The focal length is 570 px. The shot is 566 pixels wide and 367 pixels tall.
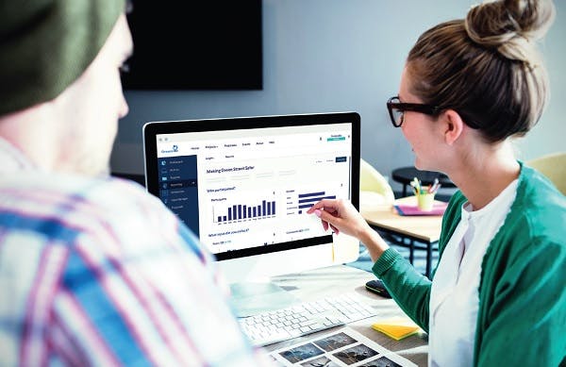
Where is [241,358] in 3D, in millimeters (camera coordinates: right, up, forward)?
(-28, -116, 375)

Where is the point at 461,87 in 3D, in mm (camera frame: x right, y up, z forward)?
(346, 186, 1096)

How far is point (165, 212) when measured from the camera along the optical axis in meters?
0.42

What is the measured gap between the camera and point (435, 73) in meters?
1.13

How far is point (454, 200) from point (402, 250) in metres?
2.88

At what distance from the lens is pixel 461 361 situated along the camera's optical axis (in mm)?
1117

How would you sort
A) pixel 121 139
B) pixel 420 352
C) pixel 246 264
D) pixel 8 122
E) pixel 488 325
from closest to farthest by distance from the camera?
pixel 8 122 < pixel 488 325 < pixel 420 352 < pixel 246 264 < pixel 121 139

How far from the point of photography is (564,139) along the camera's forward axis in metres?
4.57

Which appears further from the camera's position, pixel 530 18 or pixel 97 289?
pixel 530 18

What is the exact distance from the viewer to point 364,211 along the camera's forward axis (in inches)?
113

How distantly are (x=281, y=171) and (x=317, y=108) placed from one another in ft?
12.8

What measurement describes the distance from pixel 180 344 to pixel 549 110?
4.79m

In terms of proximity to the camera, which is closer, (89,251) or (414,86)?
(89,251)

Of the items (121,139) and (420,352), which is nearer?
(420,352)

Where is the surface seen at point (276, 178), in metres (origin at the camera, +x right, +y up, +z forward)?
(-0.02, 0.01, 1.43)

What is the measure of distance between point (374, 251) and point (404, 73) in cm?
45

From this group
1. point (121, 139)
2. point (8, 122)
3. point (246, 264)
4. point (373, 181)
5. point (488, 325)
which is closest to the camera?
point (8, 122)

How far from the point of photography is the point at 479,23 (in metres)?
1.08

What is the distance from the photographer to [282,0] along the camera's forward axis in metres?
5.19

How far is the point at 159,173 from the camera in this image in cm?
132

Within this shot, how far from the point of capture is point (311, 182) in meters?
1.48

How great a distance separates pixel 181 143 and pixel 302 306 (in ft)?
1.65

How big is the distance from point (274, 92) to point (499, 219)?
444cm
